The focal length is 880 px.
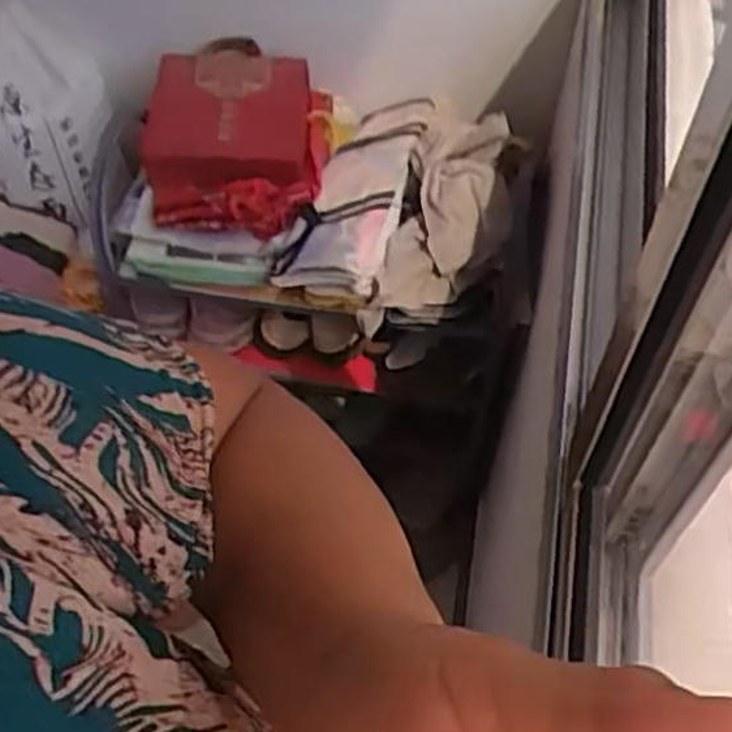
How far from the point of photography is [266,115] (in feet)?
3.52

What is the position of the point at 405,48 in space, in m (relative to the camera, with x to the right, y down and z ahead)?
(0.058, -0.459, 1.296)

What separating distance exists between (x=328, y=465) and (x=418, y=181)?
0.72 metres

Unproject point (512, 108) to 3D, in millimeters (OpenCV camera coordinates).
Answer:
(181, -317, 1096)

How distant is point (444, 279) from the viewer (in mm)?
946

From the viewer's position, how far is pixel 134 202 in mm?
1093

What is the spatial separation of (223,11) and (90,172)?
0.36 m

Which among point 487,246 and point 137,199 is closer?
point 487,246

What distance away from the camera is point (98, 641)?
243 mm

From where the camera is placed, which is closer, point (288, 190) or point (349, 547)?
point (349, 547)

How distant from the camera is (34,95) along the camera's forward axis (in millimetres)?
1132

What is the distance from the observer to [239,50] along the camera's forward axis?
3.742 feet

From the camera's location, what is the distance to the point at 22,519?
23.0 cm

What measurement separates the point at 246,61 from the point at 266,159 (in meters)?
0.17

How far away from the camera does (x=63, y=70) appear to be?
44.67 inches

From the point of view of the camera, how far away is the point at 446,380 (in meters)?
1.06

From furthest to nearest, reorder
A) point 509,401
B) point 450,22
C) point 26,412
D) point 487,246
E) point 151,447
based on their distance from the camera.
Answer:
point 450,22, point 509,401, point 487,246, point 151,447, point 26,412

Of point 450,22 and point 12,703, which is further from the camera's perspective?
point 450,22

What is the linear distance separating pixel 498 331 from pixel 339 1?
0.55 m

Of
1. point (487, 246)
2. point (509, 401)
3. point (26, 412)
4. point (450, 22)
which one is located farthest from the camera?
point (450, 22)

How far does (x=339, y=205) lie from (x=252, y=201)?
0.10 metres

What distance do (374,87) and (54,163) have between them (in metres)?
0.51

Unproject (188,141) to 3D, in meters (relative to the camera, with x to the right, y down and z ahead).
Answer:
(-0.215, -0.271, 1.083)
